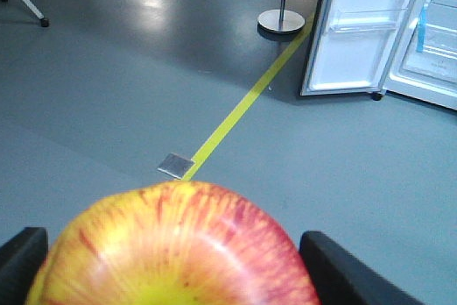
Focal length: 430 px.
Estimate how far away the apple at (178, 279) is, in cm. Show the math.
Physical size ≈ 6.2 cm
Edges: (35, 279), (309, 279)
Apparent size = 309 − 35 = 274 px
Distance = focal length × physical size / apparent size = 430 × 6.2 / 274 = 9.7 cm
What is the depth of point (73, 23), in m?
2.707
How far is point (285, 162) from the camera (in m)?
1.771
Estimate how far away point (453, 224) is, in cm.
152.7
